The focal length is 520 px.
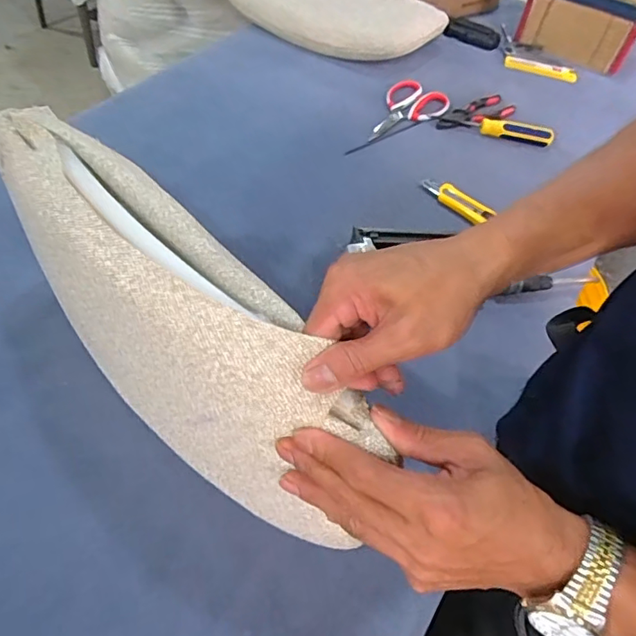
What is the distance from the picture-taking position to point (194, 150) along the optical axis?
765 mm

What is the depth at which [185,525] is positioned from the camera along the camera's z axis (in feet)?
1.443

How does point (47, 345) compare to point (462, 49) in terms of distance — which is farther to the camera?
point (462, 49)

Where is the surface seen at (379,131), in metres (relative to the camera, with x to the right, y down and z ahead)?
(0.097, -0.296, 0.816)

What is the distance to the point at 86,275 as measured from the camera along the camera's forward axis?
35.5 centimetres

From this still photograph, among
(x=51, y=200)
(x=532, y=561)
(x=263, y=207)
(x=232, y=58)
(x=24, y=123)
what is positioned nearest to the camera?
(x=532, y=561)

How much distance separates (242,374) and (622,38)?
104.2 cm

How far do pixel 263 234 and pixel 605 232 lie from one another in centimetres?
43.8

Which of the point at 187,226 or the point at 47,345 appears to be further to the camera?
the point at 47,345

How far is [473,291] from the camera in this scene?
0.916 ft

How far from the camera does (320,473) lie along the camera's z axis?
290 mm

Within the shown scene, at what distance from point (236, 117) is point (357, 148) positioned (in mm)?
211

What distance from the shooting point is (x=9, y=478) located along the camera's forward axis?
1.500 feet

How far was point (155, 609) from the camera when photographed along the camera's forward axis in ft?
1.322

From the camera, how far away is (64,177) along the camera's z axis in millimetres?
371

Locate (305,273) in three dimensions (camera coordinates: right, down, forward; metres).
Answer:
(-0.015, -0.053, 0.614)

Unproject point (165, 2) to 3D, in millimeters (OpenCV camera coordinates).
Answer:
(-463, -957, 1550)

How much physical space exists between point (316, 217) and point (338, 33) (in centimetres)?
43.3

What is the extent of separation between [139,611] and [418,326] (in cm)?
32.3

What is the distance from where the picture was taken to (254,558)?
0.431 metres

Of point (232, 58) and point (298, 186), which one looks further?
point (232, 58)

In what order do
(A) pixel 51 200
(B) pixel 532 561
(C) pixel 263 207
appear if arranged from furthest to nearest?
1. (C) pixel 263 207
2. (A) pixel 51 200
3. (B) pixel 532 561

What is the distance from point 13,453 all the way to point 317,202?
1.565 ft
